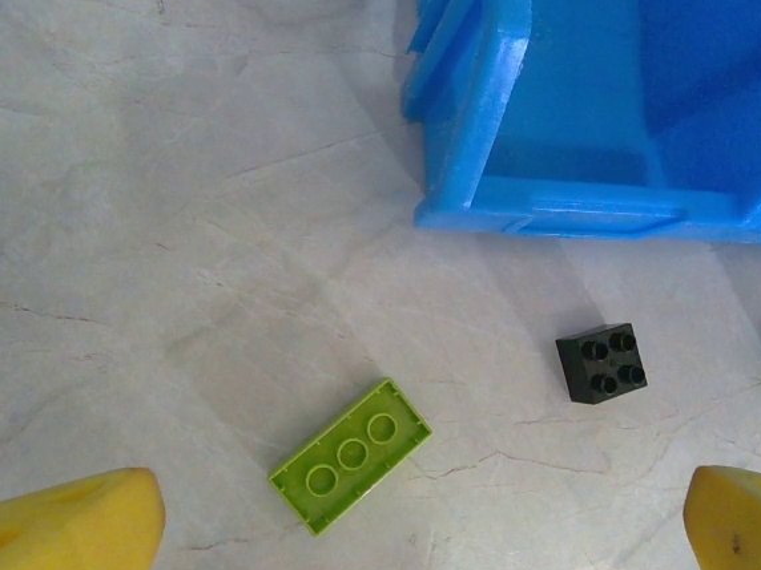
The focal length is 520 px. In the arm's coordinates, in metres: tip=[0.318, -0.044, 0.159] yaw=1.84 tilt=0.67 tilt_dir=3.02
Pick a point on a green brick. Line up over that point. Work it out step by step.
Green brick: pixel (351, 473)
Spot straight below the gripper: (329, 431)
Error right in the picture: about 0.009 m
Error up in the picture: about -0.017 m
Picture right, in the arm's axes = (cos(yaw), sin(yaw)) = (cos(1.84), sin(1.84)) = (-0.266, 0.964)
Picture up, in the arm's axes = (-sin(yaw), cos(yaw)) = (-0.964, -0.266)
Move = error right * picture right + error up * picture up = 0.009 * (-0.266, 0.964) + (-0.017) * (-0.964, -0.266) = (0.014, 0.013) m
Target = tip + move = (0.318, -0.044) + (0.014, 0.013) = (0.332, -0.031) m
Length of the move = sqrt(0.014^2 + 0.013^2) = 0.019 m
Lined up before the move (within 0.02 m)? 0.019 < 0.02, so yes
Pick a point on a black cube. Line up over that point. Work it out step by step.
Black cube: pixel (603, 362)
Spot straight below the gripper: (329, 431)
Error right in the picture: about 0.126 m
Error up in the picture: about 0.028 m
Picture right, in the arm's axes = (cos(yaw), sin(yaw)) = (cos(1.84), sin(1.84)) = (-0.266, 0.964)
Picture up, in the arm's axes = (-sin(yaw), cos(yaw)) = (-0.964, -0.266)
Move = error right * picture right + error up * picture up = 0.126 * (-0.266, 0.964) + 0.028 * (-0.964, -0.266) = (-0.061, 0.114) m
Target = tip + move = (0.318, -0.044) + (-0.061, 0.114) = (0.257, 0.070) m
Length of the move = sqrt((-0.061)^2 + 0.114^2) = 0.129 m
Lined up before the move (within 0.02 m)? 0.129 >= 0.02, so no
